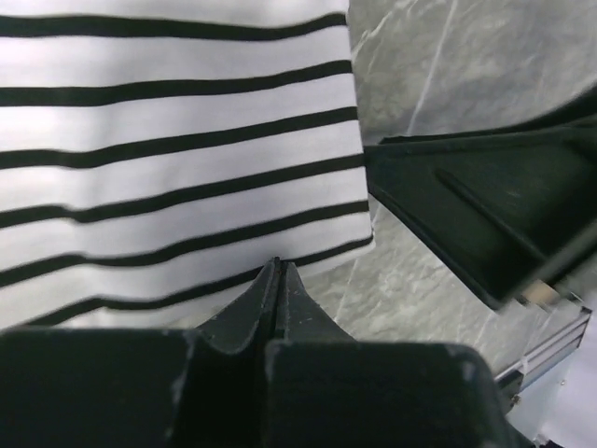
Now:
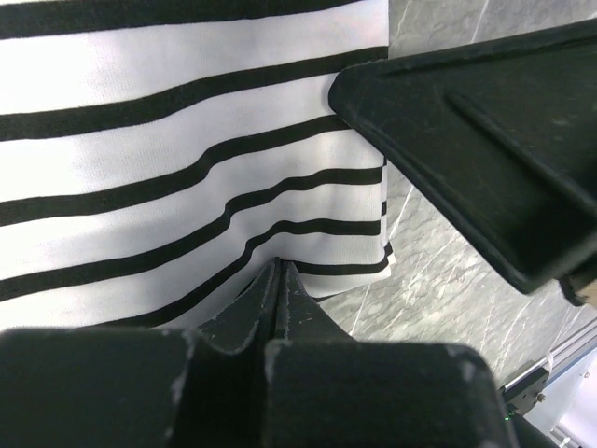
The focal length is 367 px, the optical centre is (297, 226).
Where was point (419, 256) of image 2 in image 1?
[393, 253]
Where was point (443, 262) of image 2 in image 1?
[415, 260]
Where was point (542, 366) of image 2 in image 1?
[517, 369]
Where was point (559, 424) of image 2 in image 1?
[540, 432]
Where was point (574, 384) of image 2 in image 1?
[551, 391]
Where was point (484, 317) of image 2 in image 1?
[457, 315]
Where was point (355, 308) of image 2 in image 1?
[339, 296]
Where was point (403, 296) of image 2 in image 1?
[381, 288]
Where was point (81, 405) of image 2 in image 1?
on the gripper
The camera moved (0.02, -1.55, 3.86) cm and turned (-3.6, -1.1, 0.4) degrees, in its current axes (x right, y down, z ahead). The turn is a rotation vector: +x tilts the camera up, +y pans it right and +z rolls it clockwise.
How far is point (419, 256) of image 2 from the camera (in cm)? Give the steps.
Match in image 1: (393, 253)
Lens distortion: small
With the camera's turn undone = (393, 253) rotated by (3.6, 1.1, -0.4) degrees = (400, 229)
Parallax in y = 229 - 256 = -27 px
Pixels from centre = 229 - 226 = 3 px
Depth = (focal length × move down - pixels from centre × move ahead) / parallax = (367 × (-1.55) - 3 × 3.86) / (-27) = (-568.85 - 11.58) / (-27) = -580.43 / (-27) = 21.5 cm
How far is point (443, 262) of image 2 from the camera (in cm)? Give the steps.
Match in image 1: (415, 260)
Lens distortion: small
With the camera's turn undone = (415, 260) rotated by (3.6, 1.1, -0.4) degrees = (423, 236)
Parallax in y = 236 - 262 = -26 px
Pixels from centre = 236 - 226 = 10 px
Depth = (focal length × move down - pixels from centre × move ahead) / parallax = (367 × (-1.55) - 10 × 3.86) / (-26) = (-568.85 - 38.6) / (-26) = -607.45 / (-26) = 23.4 cm
